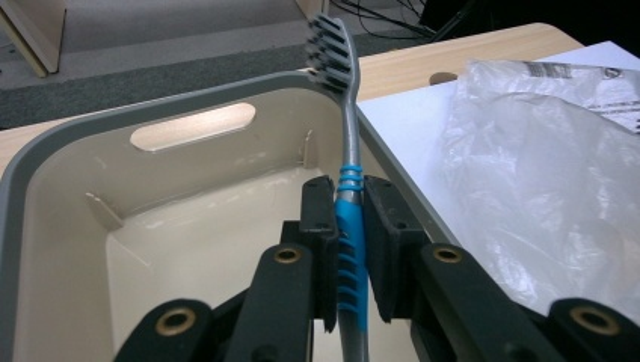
1. Which lies at the greater depth: the toothbrush at pixel [347, 181] or the beige bin at pixel [44, 151]?
beige bin
2. I'd like the distance from the camera to the point at [46, 270]. In centimetres, please. Round it. Just the number.
16
3. From this vantage point, how far off is the point at [361, 116] in centimetres? Round it. Just the number.
20
4. So how far away from us is the point at [384, 331] in this picture in centimetres? Round it. Just the number.
21
5. distance from the point at [160, 205] to the toothbrush at pixel [347, 181] in centimetres? Round it. Just the number.
21
6. Depth to the point at [160, 205], please. In centimetres, please. Round it. Just the number.
25
7. Depth reading at the point at [615, 92] in centimetres? Round it. Just the number.
28
